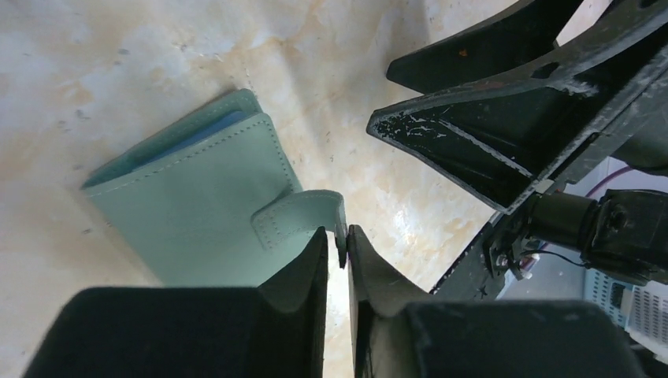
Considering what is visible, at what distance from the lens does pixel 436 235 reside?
11.99 inches

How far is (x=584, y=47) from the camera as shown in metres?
0.12

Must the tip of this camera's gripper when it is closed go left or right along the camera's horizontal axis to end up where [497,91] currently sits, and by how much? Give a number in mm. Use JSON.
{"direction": "right", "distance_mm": 63}

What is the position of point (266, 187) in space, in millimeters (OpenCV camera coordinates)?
(-34, -1, 158)

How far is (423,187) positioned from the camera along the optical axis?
0.901 feet

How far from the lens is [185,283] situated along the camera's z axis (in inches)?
5.94

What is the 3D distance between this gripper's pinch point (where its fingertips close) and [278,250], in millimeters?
37

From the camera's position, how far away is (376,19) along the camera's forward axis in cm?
20.2

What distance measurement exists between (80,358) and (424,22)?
0.25 metres

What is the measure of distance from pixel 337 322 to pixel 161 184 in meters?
0.17

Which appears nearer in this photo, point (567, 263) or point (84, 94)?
point (84, 94)

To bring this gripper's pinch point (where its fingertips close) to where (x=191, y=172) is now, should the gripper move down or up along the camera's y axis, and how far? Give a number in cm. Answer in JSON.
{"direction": "up", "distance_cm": 2.6}

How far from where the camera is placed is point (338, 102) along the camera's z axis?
0.20 m

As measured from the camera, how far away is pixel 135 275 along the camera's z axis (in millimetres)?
150

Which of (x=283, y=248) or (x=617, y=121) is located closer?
(x=617, y=121)

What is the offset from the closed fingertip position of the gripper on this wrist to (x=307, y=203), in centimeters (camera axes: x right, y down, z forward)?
(-1.5, -1.3, 1.0)

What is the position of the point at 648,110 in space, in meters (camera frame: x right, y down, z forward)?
(0.115, -0.029, 0.125)

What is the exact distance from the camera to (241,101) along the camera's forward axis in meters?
0.15

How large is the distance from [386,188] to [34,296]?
0.640 ft

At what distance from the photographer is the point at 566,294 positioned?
651 millimetres

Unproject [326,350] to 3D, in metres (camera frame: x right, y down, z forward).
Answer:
(-0.010, 0.118, 0.248)

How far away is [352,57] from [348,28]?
1.6 cm

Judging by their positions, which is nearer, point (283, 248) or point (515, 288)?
point (283, 248)

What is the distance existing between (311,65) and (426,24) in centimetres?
10.0

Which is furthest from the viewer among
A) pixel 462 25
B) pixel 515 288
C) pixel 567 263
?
pixel 567 263

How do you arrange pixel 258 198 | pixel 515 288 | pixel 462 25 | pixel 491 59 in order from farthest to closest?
1. pixel 515 288
2. pixel 462 25
3. pixel 491 59
4. pixel 258 198

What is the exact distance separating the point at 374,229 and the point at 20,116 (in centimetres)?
19.7
